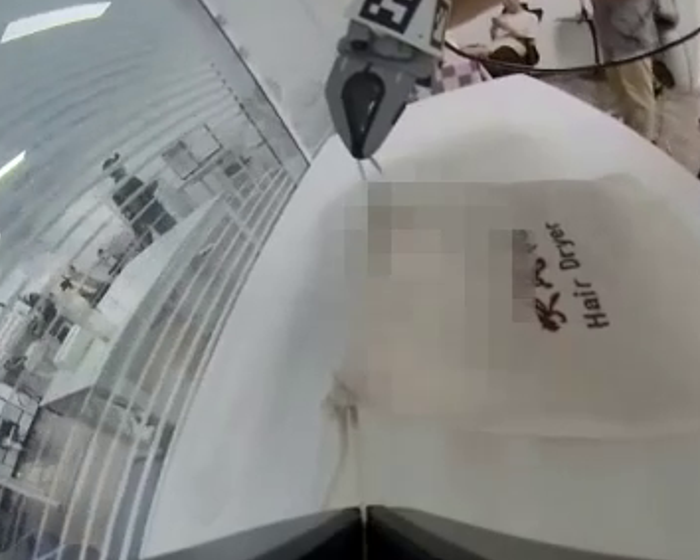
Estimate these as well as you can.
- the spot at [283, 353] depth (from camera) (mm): 289
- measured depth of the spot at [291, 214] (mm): 562
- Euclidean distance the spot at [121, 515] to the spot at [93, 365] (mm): 153
